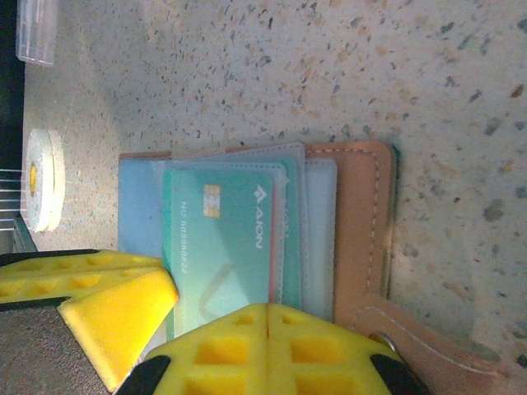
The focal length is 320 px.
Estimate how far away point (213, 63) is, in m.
0.13
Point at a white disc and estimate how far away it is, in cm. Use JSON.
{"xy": [41, 177], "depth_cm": 34.4}
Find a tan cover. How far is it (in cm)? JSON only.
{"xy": [363, 222], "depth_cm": 7.8}
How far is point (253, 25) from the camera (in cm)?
11.2
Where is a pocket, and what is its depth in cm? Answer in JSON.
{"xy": [226, 239], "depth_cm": 10.3}
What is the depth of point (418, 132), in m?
0.07
